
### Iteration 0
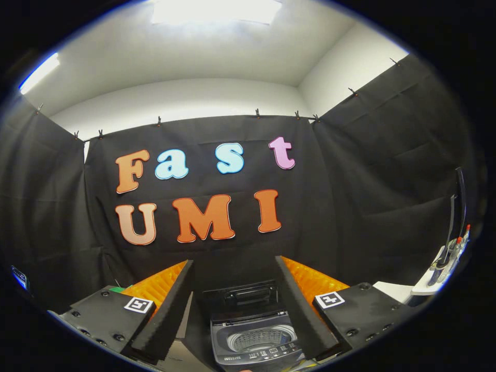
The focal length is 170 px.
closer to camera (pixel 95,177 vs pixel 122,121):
Pixel 95,177
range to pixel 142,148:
114 cm
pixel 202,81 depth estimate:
225 cm
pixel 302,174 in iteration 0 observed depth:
131 cm

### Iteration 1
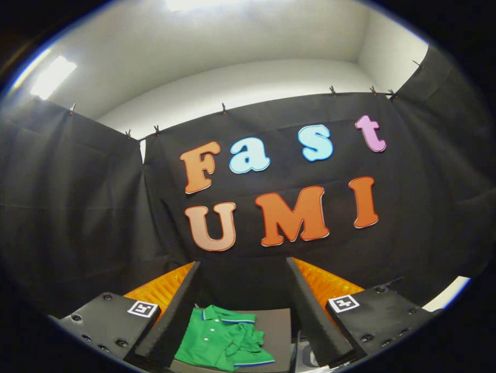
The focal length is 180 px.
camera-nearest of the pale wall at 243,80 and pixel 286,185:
Pixel 286,185
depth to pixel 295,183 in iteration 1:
101 cm
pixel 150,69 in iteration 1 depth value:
185 cm
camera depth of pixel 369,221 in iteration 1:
87 cm
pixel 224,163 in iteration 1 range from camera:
114 cm
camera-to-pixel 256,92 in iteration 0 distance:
245 cm
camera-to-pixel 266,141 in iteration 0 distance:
134 cm
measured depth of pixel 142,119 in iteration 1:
222 cm
